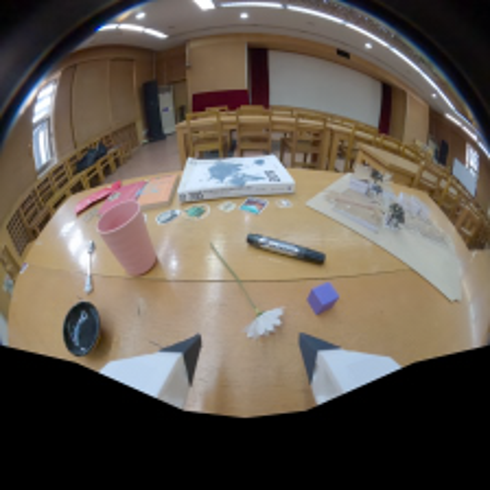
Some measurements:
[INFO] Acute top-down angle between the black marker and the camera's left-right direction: 24 deg
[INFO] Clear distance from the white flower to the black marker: 10.0 cm
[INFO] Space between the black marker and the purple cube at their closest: 5.3 cm
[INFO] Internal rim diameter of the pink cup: 7.3 cm
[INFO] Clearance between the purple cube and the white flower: 4.4 cm
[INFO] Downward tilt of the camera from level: 44 deg
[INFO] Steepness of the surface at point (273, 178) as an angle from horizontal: 3 deg
